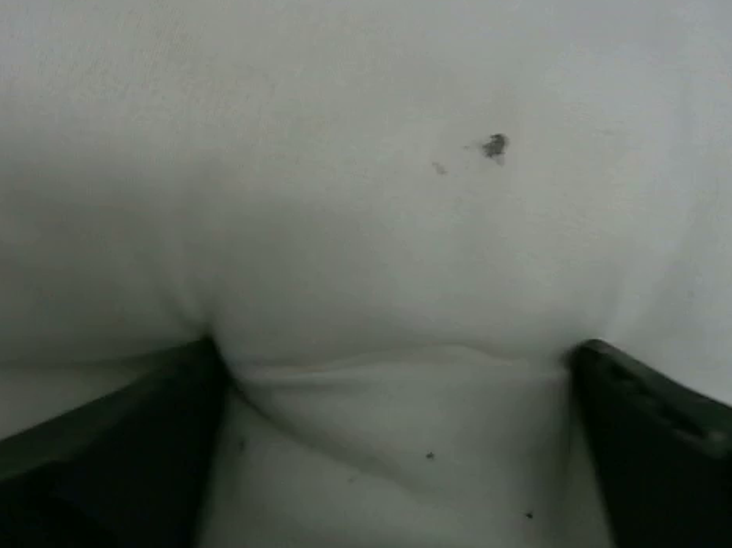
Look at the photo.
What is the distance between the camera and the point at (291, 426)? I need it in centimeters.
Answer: Depth: 13.4 centimeters.
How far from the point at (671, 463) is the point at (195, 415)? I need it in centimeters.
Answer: My estimate is 8.7 centimeters.
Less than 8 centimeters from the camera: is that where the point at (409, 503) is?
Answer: nope
